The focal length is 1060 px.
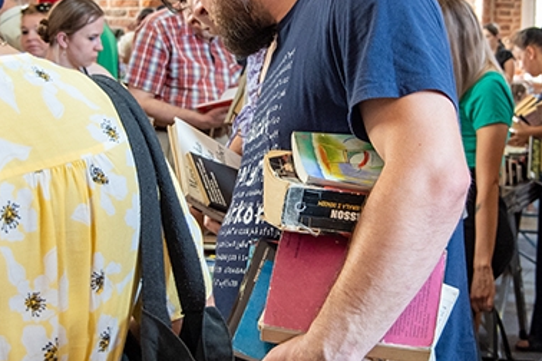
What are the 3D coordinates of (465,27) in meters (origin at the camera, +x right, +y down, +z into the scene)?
(0.71, -0.56, 3.86)

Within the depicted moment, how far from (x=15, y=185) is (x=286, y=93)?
1.86 feet

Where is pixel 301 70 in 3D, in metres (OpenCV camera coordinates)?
(0.05, -0.17, 1.64)

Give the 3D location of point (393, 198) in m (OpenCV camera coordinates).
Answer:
(0.17, 0.02, 1.46)

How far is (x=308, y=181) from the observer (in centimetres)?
149

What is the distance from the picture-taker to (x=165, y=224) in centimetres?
144

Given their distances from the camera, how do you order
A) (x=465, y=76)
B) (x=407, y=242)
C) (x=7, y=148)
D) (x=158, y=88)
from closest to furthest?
(x=7, y=148) < (x=407, y=242) < (x=465, y=76) < (x=158, y=88)

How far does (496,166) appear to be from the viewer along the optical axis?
4095 mm

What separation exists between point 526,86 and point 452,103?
8.04 m

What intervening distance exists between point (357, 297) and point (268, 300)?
0.14 metres

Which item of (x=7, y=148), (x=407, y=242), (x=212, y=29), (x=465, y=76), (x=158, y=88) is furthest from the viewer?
(x=158, y=88)

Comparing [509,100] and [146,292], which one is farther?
[509,100]

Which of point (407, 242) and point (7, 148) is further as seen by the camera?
point (407, 242)

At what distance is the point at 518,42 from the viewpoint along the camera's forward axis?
770cm

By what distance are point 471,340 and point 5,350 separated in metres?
0.83

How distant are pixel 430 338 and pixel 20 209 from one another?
0.61 metres

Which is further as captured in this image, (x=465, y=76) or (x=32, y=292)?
(x=465, y=76)

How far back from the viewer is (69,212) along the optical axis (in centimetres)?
129

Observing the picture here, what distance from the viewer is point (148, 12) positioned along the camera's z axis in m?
6.79

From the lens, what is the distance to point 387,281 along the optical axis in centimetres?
146

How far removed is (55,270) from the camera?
1.28 m

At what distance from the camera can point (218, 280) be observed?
71.1 inches

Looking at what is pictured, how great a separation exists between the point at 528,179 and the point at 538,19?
24.4 feet
